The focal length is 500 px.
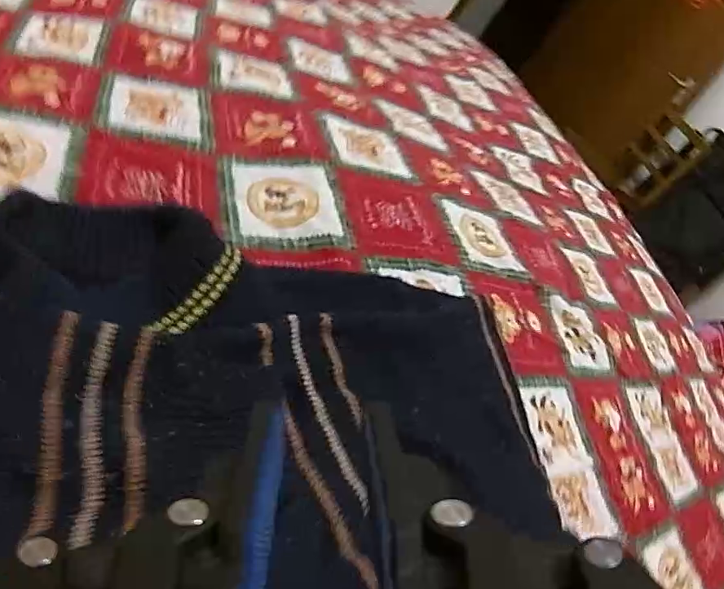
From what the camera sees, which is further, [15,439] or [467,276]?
[467,276]

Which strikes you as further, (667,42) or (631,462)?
(667,42)

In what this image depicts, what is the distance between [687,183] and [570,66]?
991 millimetres

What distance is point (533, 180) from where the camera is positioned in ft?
2.173

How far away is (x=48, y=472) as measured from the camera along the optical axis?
0.150m

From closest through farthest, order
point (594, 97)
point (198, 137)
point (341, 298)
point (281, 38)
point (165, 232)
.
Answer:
1. point (165, 232)
2. point (341, 298)
3. point (198, 137)
4. point (281, 38)
5. point (594, 97)

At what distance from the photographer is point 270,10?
0.608 m

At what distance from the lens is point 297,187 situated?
36.4 cm

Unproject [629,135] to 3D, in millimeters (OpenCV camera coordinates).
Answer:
(1308, -759, 2078)

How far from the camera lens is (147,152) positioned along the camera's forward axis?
315 mm

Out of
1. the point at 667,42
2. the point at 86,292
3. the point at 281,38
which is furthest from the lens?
the point at 667,42

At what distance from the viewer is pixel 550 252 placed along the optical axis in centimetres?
52.4

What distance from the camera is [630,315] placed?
55.9 centimetres

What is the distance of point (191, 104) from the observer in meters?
0.374

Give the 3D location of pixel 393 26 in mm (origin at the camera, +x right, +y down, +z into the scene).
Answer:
(69, -517, 867)

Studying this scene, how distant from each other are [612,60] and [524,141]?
201.6cm

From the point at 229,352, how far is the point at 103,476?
0.306 ft

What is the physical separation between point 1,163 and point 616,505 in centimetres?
49.4

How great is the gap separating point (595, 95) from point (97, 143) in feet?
8.419

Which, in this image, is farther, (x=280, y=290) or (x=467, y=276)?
(x=467, y=276)

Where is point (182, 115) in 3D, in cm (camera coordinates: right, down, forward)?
(-14.1, -14.3, 35.9)

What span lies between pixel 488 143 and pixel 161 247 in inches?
21.03

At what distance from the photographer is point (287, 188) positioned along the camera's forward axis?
1.181ft
